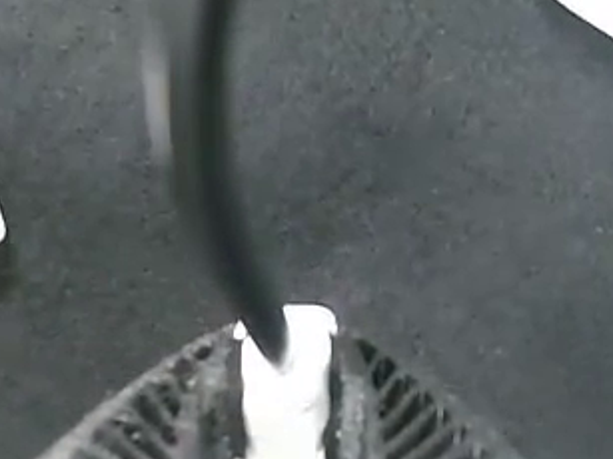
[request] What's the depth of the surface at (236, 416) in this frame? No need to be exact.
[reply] Around 5 inches.
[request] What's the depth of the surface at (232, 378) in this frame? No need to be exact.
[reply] Around 5 inches.
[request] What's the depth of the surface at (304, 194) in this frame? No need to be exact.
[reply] Around 9 inches.
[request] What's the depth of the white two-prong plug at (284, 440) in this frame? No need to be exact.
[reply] Around 5 inches.
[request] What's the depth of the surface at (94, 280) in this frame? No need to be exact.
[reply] Around 9 inches.
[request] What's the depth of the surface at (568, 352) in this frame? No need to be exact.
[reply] Around 9 inches.
